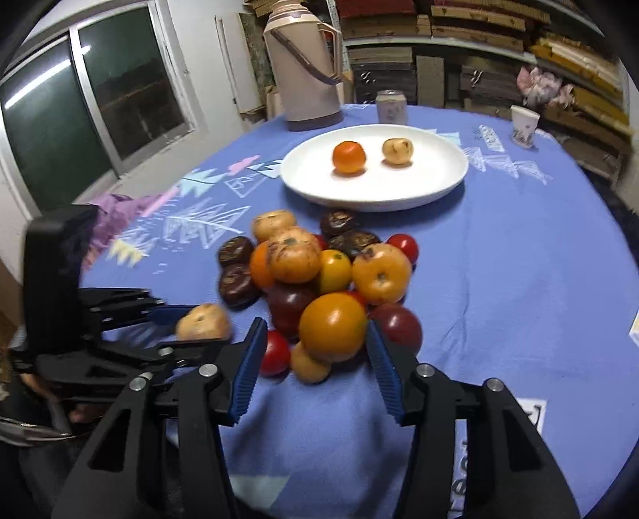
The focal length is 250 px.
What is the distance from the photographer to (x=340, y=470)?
0.102 metres

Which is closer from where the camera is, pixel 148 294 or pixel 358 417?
pixel 358 417

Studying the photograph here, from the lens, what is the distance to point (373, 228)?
24.6 centimetres

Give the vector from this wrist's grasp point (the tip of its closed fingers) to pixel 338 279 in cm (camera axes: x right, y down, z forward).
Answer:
(1.5, -2.4, 4.6)

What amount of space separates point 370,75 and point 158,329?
1600 millimetres

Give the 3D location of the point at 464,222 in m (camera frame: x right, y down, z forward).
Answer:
(0.161, -0.044, 0.227)

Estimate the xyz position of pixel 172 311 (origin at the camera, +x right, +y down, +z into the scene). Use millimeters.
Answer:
(-120, 41, 178)

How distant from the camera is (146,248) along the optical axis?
317mm

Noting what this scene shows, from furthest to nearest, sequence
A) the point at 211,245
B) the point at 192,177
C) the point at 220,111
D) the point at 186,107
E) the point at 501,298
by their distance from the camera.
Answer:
the point at 220,111 → the point at 186,107 → the point at 192,177 → the point at 211,245 → the point at 501,298

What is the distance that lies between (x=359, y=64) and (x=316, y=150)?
4.224 ft

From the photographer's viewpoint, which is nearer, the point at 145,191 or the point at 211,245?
the point at 211,245

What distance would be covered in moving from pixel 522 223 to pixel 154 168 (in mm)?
1515

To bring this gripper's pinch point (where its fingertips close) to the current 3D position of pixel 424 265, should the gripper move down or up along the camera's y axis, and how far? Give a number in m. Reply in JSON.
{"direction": "up", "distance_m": 0.034}

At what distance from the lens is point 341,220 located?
9.10 inches

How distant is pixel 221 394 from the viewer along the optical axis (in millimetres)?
65

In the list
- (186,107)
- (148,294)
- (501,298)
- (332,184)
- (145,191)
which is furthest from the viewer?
(186,107)

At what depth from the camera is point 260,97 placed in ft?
4.803

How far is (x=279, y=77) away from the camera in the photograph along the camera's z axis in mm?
485

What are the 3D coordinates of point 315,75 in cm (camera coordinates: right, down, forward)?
(0.0, -43.0, 44.5)

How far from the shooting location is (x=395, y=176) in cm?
29.8

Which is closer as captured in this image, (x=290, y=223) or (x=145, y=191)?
(x=290, y=223)

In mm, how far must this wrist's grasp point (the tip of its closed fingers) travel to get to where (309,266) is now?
42

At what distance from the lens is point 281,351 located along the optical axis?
147 mm

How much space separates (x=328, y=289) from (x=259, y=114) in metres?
1.808

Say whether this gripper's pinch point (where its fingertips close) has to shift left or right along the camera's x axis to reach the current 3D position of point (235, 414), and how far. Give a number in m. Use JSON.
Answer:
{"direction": "left", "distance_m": 0.025}

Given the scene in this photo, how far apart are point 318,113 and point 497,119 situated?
535 millimetres

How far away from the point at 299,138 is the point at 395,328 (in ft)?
1.662
